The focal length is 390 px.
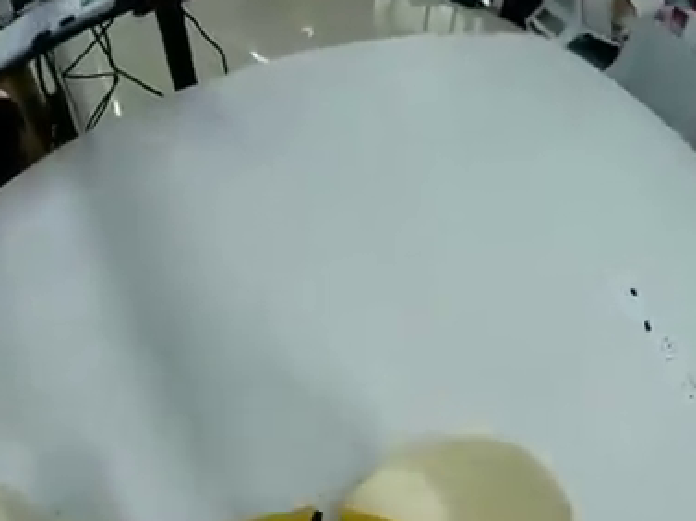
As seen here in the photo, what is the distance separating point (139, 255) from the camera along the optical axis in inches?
10.19

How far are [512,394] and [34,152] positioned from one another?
1.547 meters

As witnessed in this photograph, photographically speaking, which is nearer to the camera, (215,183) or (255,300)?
(255,300)

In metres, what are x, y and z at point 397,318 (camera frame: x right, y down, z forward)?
(0.032, 0.037, 0.243)

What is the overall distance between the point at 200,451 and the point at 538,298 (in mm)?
251

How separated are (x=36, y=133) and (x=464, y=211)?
1706 millimetres

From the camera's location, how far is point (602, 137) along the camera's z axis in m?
0.440

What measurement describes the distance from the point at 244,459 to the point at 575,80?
0.743m

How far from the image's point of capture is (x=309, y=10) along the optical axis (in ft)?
8.475

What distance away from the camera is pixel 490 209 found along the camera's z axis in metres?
0.314

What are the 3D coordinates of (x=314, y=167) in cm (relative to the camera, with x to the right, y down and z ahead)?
(-2.7, -8.0, 32.6)

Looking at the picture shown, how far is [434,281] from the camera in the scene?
264mm

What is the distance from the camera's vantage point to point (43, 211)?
11.29 inches

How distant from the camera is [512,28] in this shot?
9.490 ft

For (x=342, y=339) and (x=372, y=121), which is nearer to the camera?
(x=342, y=339)

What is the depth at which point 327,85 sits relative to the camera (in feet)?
1.375

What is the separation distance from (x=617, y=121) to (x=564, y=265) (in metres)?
0.408

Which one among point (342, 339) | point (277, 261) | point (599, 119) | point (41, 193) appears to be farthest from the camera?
point (599, 119)

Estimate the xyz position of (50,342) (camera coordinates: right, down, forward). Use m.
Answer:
(-0.209, 0.050, 0.210)

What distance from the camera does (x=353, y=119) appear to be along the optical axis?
0.377 metres

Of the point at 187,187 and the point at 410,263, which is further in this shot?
the point at 187,187

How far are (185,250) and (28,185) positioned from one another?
245 millimetres

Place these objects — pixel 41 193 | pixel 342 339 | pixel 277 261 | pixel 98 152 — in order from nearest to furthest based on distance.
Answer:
1. pixel 342 339
2. pixel 277 261
3. pixel 41 193
4. pixel 98 152
